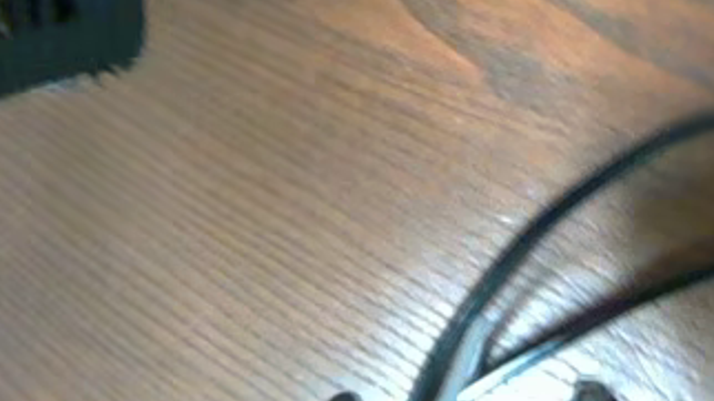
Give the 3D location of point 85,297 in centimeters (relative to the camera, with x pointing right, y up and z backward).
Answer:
(-7.6, -2.8, -21.6)

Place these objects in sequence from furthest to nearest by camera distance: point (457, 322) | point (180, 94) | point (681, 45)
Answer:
1. point (180, 94)
2. point (457, 322)
3. point (681, 45)

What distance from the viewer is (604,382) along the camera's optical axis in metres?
0.146

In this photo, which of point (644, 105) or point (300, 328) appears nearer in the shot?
point (644, 105)

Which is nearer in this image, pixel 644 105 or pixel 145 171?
pixel 644 105

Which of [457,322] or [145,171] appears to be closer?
[457,322]

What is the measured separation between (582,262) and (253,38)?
101mm

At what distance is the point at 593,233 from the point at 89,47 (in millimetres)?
105

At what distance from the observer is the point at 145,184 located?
0.206 meters

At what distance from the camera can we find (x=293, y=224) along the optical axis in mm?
183

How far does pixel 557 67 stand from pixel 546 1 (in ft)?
0.049

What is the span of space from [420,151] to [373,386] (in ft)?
0.186

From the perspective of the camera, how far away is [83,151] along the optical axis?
0.217 metres

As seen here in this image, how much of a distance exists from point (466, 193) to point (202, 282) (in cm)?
7.7

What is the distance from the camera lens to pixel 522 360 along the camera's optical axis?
15.4 cm

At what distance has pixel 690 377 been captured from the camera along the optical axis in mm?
137

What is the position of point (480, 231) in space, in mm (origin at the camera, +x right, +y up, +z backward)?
(28, -7, -160)

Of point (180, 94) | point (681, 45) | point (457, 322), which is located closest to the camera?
point (681, 45)

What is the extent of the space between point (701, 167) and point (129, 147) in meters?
0.150

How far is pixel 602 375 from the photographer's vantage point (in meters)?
0.146

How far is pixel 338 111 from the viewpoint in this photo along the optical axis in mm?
178

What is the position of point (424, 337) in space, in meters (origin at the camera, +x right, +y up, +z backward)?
(0.016, -0.032, -0.166)

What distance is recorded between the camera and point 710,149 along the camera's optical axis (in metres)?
0.136
